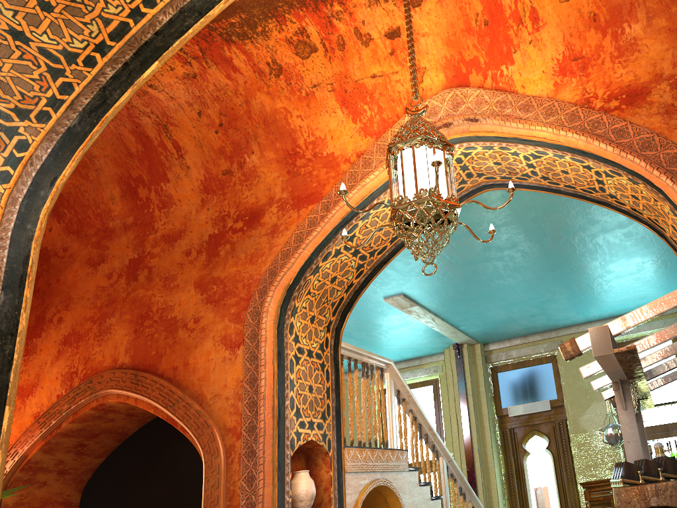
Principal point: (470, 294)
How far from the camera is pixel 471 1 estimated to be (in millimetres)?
4589

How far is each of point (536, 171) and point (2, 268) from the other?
404 cm

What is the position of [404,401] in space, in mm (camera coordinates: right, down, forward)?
(-915, 1456, 7633)

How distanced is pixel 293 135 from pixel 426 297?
4.28 metres

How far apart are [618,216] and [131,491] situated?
21.0 feet

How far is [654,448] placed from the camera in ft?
26.1

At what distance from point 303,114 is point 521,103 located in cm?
205

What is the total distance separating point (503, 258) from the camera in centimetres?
804

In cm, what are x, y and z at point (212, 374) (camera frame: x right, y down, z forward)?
(-237, 73, 513)

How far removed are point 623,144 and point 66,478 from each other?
6546 millimetres

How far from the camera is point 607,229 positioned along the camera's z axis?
754cm

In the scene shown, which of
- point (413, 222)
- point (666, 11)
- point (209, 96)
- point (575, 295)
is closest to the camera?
point (413, 222)

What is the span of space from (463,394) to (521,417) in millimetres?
1409

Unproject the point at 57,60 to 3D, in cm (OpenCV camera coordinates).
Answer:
(-221, -122, 295)

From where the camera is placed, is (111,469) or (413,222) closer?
(413,222)

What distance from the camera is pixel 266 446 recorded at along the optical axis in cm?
467

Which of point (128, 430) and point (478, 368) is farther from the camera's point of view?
point (478, 368)

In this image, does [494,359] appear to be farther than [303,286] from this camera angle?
Yes

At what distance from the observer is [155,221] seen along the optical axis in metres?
5.87

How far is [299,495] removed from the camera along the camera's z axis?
500 cm

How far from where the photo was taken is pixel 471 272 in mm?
8408

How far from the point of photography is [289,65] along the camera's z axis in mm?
5017

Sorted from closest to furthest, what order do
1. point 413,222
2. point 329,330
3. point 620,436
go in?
point 413,222
point 329,330
point 620,436
